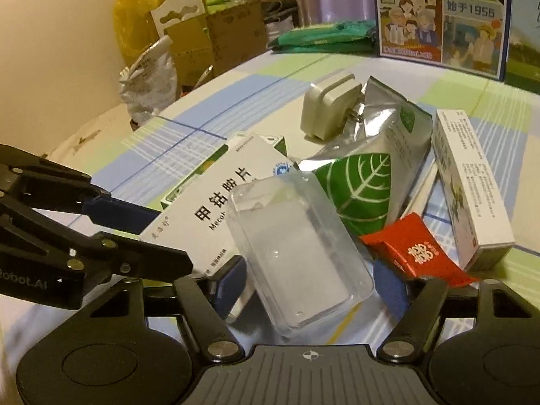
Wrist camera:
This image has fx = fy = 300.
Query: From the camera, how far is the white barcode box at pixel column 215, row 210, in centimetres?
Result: 17.5
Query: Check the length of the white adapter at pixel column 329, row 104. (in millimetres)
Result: 77
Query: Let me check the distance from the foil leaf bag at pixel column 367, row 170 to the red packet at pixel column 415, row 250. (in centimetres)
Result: 6.4
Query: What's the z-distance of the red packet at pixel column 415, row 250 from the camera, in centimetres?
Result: 16.9
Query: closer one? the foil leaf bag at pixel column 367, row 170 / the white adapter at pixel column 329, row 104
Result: foil leaf bag
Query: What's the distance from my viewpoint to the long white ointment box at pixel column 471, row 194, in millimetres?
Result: 168
